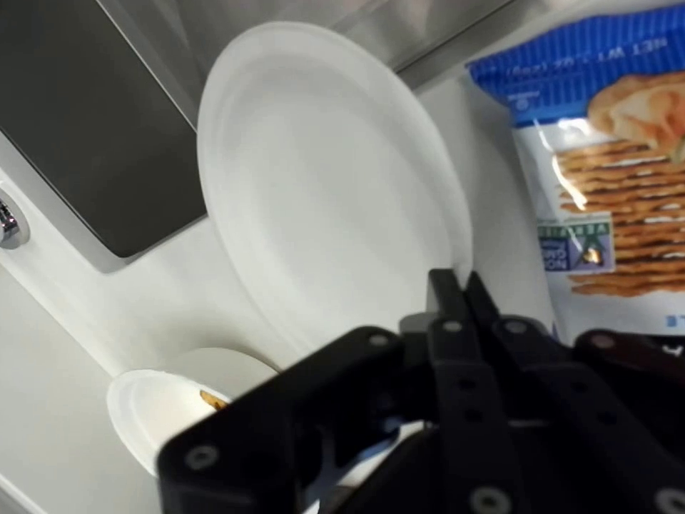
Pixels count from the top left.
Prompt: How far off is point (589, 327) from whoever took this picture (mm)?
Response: ~174 millimetres

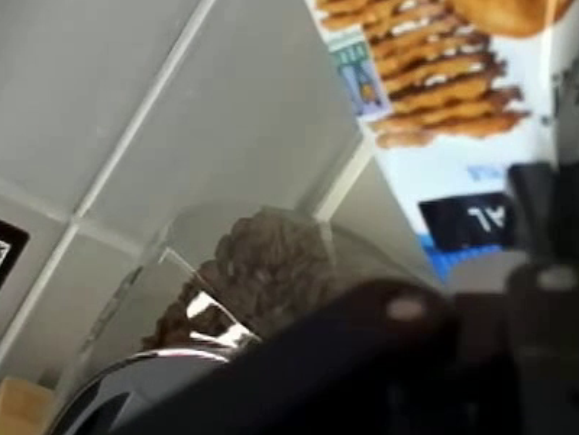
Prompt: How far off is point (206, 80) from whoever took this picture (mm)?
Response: ~503 millimetres

